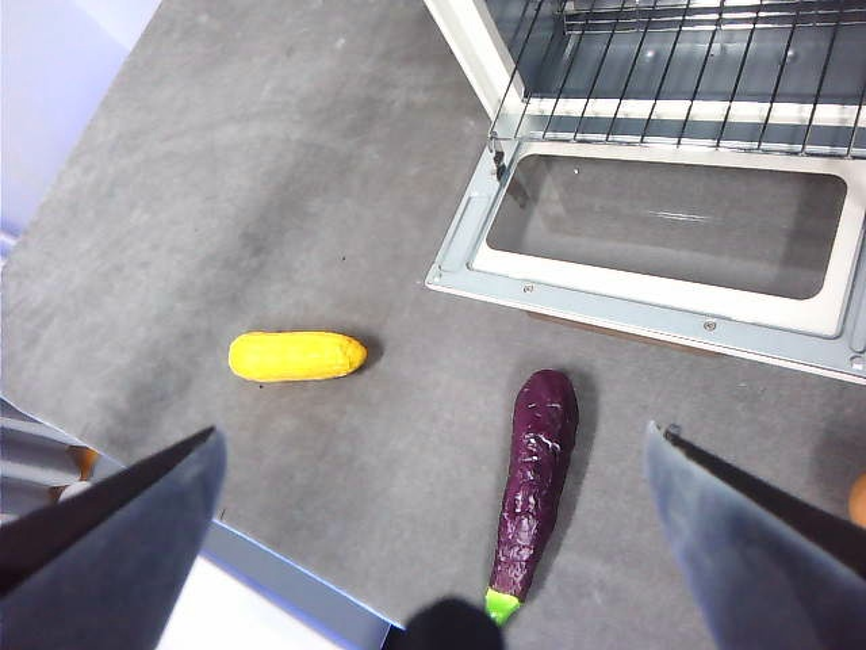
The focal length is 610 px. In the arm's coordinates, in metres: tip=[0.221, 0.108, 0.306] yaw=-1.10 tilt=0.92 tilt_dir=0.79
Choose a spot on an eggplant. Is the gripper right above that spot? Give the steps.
Eggplant: at (545, 405)
Where the gripper would land: (621, 577)
Offset right in the picture ≈ -0.028 m
Offset up in the picture ≈ 0.099 m
Picture right, in the arm's axes = (cos(yaw), sin(yaw)) = (cos(-1.10), sin(-1.10)) = (0.454, -0.891)
Picture up, in the arm's axes = (-sin(yaw), cos(yaw)) = (0.891, 0.454)
Move = offset right × picture right + offset up × picture up = -0.028 × (0.454, -0.891) + 0.099 × (0.891, 0.454) = (0.075, 0.070) m
Target = tip + move = (0.221, 0.108) + (0.075, 0.070) = (0.296, 0.178) m
Distance to move = √(0.075² + 0.070²) = 0.103 m
Lined up (within 0.02 m)? 0.103 ≥ 0.02, so no
